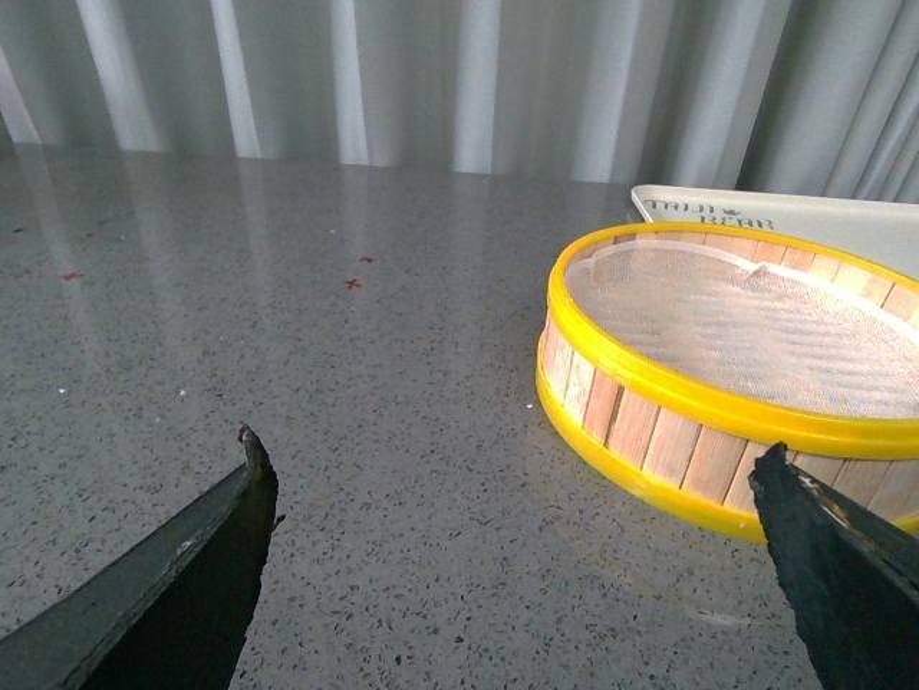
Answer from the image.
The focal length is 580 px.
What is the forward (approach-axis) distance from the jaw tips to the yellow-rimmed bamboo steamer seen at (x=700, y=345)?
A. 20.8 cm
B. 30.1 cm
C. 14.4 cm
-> A. 20.8 cm
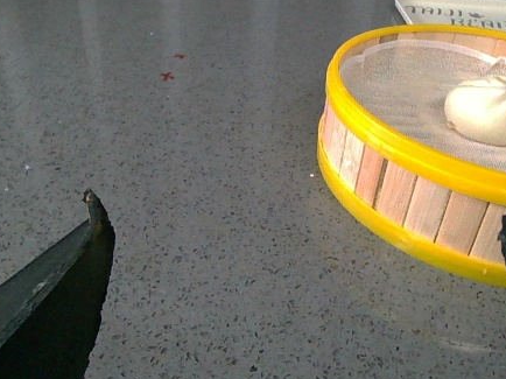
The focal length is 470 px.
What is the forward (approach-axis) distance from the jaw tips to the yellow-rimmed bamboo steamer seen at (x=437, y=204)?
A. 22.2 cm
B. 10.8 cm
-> B. 10.8 cm
